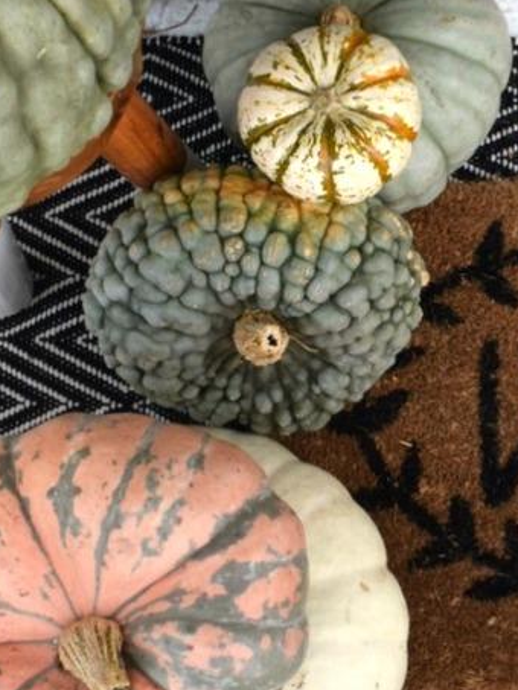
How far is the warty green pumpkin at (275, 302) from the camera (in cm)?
124.6
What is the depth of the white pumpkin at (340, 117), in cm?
122.0
